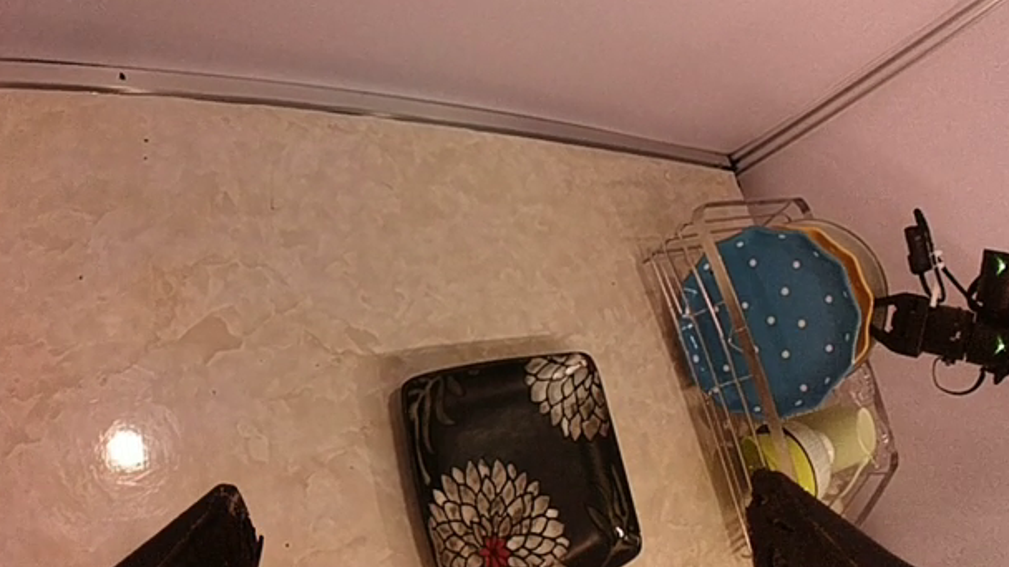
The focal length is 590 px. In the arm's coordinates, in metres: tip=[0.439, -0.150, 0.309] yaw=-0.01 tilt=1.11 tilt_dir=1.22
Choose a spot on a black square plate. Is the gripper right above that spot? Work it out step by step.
Black square plate: pixel (528, 513)
Going straight down, the gripper lands at: (230, 528)
Error right in the image ≈ 0.221 m
Error up in the image ≈ 0.026 m
Image right, in the arm's axes = (cos(yaw), sin(yaw)) = (cos(-0.01), sin(-0.01)) = (1.000, -0.010)
Image up, in the arm's axes = (-sin(yaw), cos(yaw)) = (0.010, 1.000)
Move = error right × image right + error up × image up = 0.221 × (1.000, -0.010) + 0.026 × (0.010, 1.000) = (0.221, 0.024) m
New position = tip + move = (0.439, -0.150) + (0.221, 0.024) = (0.660, -0.126) m
Distance to move = √(0.221² + 0.024²) = 0.222 m
Lined up (within 0.02 m)? 0.222 ≥ 0.02, so no
